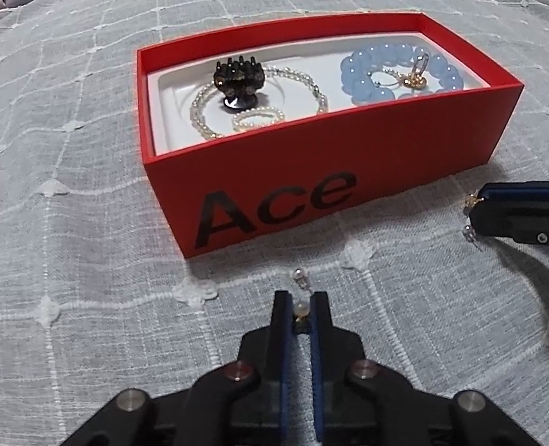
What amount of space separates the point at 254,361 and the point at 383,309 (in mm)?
64

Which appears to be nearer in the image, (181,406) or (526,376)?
(181,406)

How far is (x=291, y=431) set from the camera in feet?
0.335

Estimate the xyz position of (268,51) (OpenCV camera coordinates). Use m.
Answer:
(-0.004, -0.091, 0.170)

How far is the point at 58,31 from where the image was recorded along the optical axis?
1.093ft

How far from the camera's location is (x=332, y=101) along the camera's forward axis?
151 millimetres

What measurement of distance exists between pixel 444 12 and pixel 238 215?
39.1 cm

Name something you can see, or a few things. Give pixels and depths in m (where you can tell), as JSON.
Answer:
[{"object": "pale grey checked bedspread", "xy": [32, 210], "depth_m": 0.158}, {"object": "small pearl-and-gold earring", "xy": [301, 309]}]

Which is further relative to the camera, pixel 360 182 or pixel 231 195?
pixel 360 182

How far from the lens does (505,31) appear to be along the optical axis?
0.318 m

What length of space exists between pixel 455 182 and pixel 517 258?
0.177 feet

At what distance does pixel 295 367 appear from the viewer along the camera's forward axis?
4.55 inches

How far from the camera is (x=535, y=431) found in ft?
0.288

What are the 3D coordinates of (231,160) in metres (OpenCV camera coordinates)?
(-0.014, -0.020, 0.112)

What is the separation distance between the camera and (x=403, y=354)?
117 millimetres

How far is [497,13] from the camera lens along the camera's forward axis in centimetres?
35.8

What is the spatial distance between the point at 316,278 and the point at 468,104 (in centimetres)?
10.0
